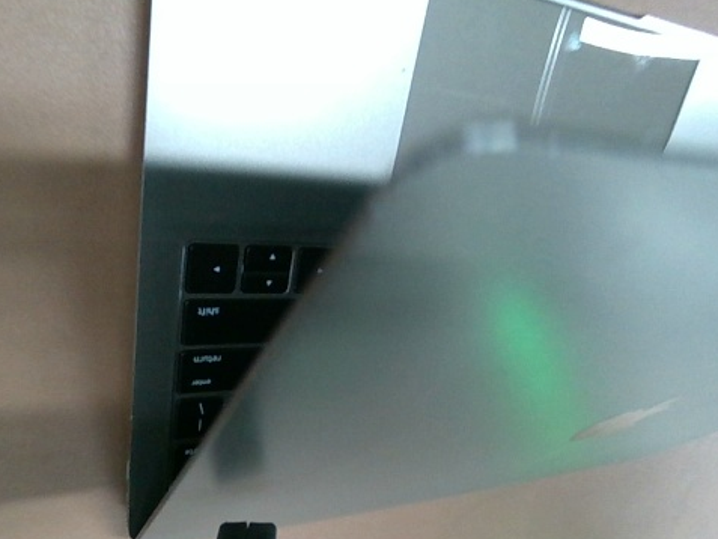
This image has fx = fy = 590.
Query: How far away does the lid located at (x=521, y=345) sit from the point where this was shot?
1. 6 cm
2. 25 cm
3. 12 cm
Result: 2
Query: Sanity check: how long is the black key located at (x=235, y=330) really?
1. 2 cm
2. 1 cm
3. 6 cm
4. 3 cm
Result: 4
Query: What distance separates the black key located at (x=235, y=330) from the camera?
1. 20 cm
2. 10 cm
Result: 1
